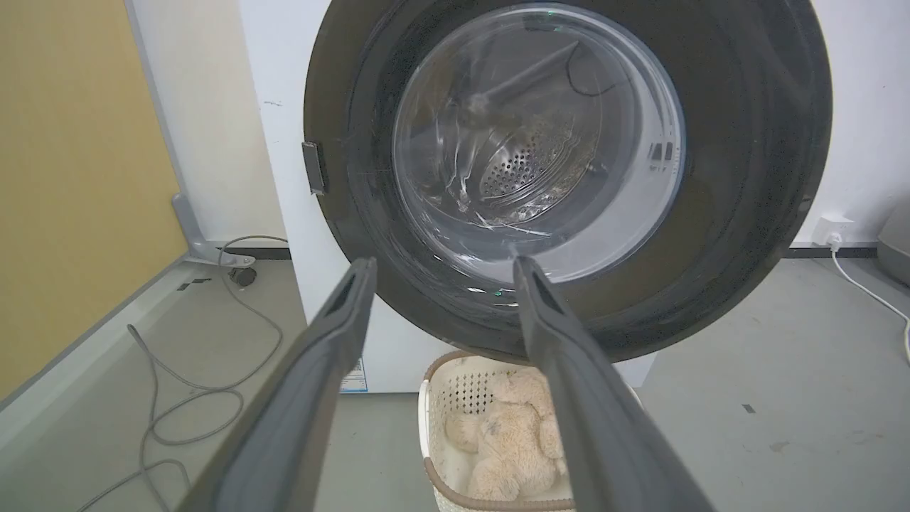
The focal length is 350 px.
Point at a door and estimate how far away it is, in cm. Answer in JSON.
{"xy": [746, 178], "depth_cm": 32.6}
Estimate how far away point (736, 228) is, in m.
0.340
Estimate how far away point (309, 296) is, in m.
0.525
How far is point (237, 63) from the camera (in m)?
0.829
